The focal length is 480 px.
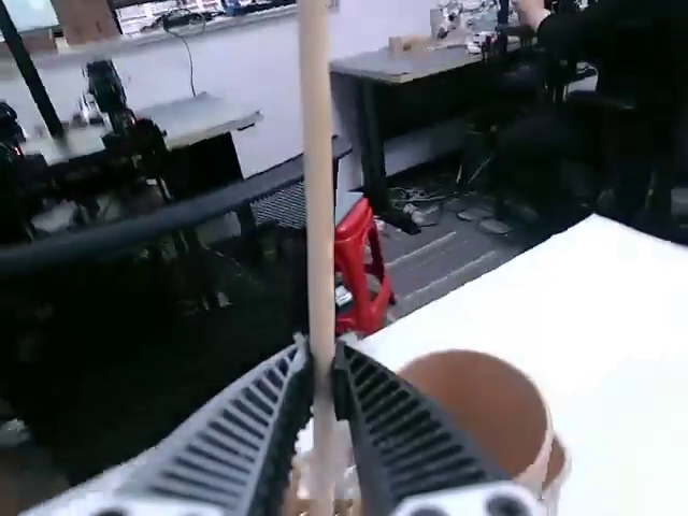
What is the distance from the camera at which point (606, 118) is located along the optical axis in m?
1.537

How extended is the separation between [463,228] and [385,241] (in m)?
0.341

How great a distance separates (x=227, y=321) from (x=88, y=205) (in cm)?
83.1

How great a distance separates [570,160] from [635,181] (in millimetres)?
269

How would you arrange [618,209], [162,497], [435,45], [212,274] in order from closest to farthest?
[162,497] → [212,274] → [618,209] → [435,45]

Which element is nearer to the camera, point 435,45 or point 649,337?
point 649,337

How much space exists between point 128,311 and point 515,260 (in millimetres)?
457

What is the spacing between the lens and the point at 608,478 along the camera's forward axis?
0.358m

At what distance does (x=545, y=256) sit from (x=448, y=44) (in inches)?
71.81

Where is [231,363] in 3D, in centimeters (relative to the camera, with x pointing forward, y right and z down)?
(67.0, -15.5, 14.3)

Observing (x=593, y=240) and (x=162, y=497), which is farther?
(x=593, y=240)

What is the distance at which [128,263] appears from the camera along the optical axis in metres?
0.464

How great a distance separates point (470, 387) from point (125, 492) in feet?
0.644

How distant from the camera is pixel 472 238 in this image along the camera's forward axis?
6.600 ft

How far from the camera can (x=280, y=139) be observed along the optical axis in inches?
84.55

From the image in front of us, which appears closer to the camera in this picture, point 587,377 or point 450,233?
point 587,377

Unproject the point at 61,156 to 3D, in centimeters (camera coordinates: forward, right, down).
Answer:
(107.5, -62.2, -22.8)

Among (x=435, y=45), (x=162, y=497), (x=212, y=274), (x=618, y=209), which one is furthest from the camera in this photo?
(x=435, y=45)

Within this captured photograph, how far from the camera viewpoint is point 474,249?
1938 mm

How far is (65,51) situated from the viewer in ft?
5.476

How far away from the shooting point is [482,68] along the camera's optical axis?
2097 millimetres

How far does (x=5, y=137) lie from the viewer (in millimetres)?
960

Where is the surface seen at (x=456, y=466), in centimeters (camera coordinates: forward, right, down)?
(8.4, 1.9, 3.6)
